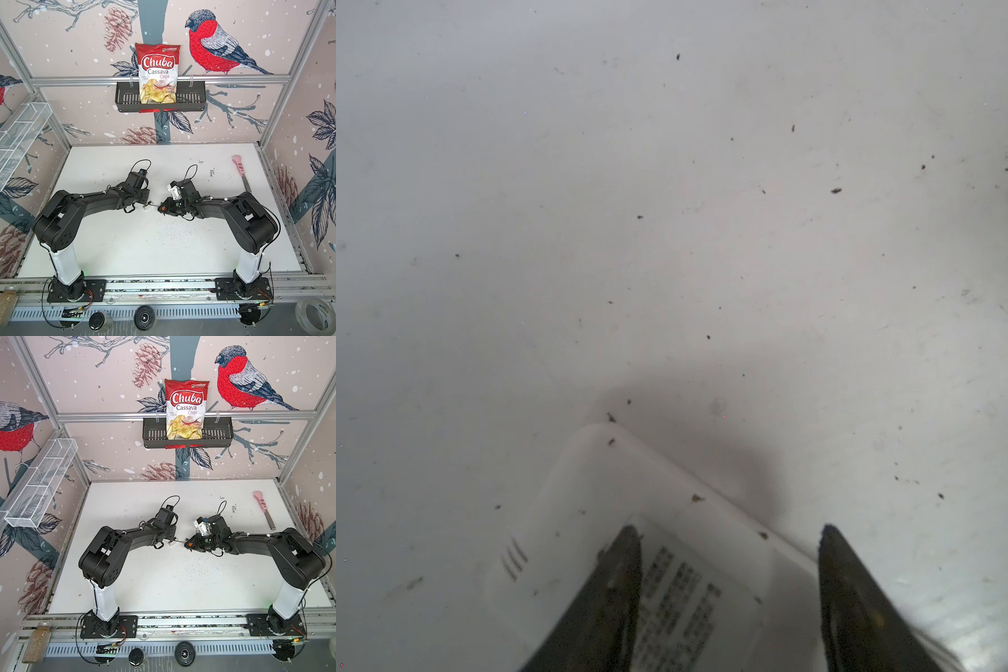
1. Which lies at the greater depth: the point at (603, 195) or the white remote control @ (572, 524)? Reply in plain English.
The point at (603, 195), I'd say.
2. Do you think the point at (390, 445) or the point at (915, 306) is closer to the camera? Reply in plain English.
the point at (915, 306)
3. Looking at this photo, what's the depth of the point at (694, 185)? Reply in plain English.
It's roughly 13.2 cm from the lens.
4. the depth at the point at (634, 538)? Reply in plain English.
Estimated at 9.4 cm.
